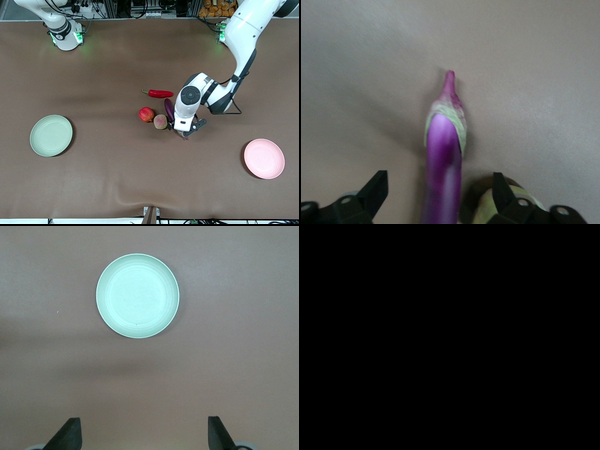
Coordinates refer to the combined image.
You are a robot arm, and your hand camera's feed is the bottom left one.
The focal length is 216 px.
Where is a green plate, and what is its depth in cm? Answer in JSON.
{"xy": [138, 296], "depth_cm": 59.9}
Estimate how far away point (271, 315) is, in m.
0.611
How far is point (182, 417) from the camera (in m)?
0.672
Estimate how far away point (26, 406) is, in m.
0.665
